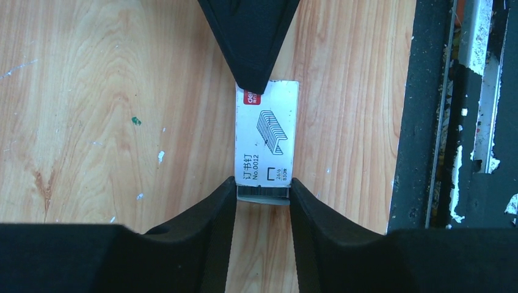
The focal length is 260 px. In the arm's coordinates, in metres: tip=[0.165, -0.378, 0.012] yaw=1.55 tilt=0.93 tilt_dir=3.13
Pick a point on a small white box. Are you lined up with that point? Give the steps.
Small white box: at (267, 137)
Spot straight below the gripper: (262, 181)
Offset right in the image ~ 0.003 m
Offset up in the image ~ 0.023 m
Image right, in the arm's axes = (cos(yaw), sin(yaw)) = (cos(1.55), sin(1.55)) = (0.021, 1.000)
Image up, in the arm's axes = (-sin(yaw), cos(yaw)) = (-1.000, 0.021)
Move = offset right * image right + offset up * image up = 0.003 * (0.021, 1.000) + 0.023 * (-1.000, 0.021) = (-0.023, 0.003) m
New position = tip + move = (0.165, -0.378) + (-0.023, 0.003) = (0.142, -0.375) m
Length of the move = sqrt((-0.023)**2 + 0.003**2) = 0.023 m
Lined up (within 0.02 m)? 0.023 >= 0.02, so no
